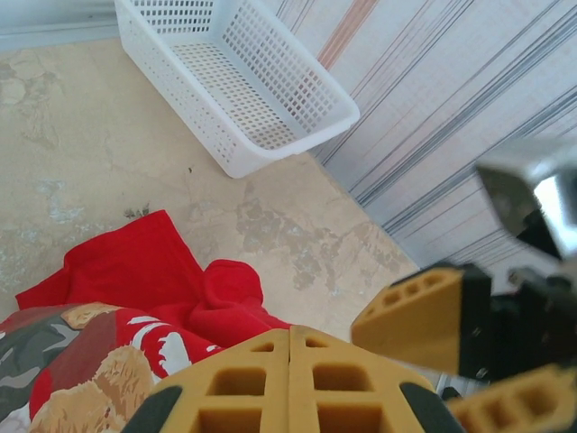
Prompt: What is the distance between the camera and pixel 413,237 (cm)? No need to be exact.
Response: 67 centimetres.

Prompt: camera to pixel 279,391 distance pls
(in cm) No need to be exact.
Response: 6 centimetres.

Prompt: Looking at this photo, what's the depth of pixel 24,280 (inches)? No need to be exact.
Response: 12 inches.

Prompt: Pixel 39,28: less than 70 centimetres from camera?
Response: Yes.

